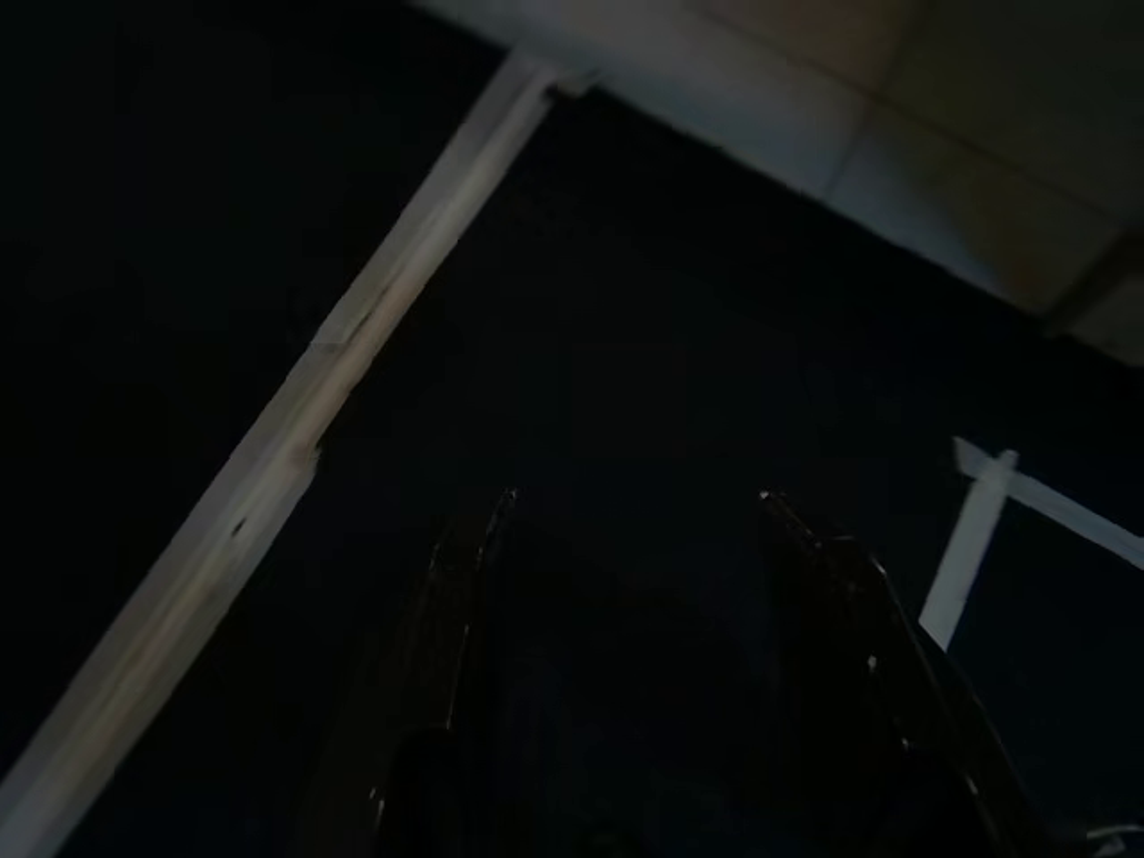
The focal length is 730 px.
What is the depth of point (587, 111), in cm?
76.8
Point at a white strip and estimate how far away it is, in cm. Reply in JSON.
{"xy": [161, 630], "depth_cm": 55.4}
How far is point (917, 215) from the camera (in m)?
0.79
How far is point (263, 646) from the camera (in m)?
0.56
